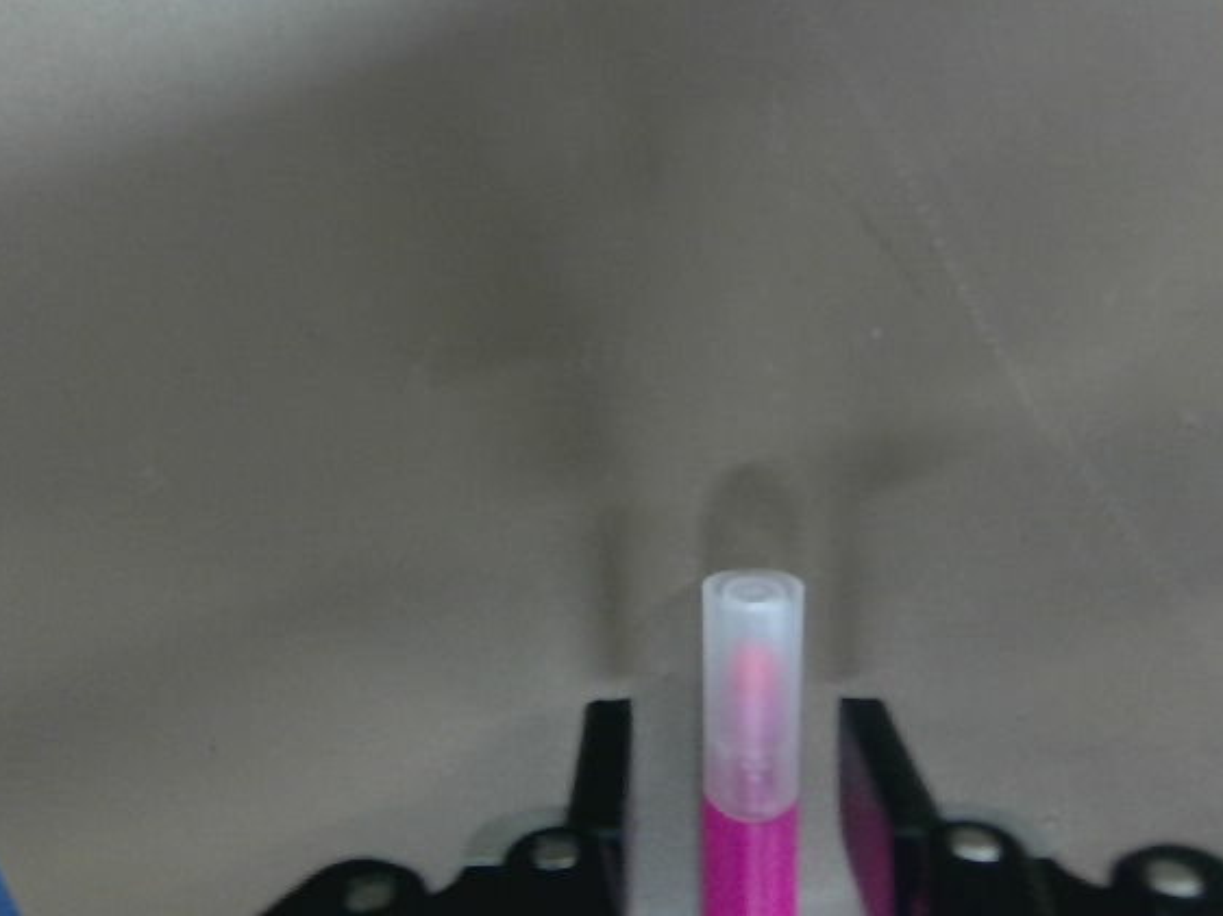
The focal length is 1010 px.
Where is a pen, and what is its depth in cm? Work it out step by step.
Position in the image: (749, 605)
Edge pixels: (703, 743), (797, 743)
Span in the image = 797 - 703 = 94 px
True span: about 1.4 cm
Depth = focal length * true span / span in the image = 1010 * 1.4 / 94 = 15.0 cm
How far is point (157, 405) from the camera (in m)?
0.159
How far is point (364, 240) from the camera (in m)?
0.153
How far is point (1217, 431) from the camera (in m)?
0.159
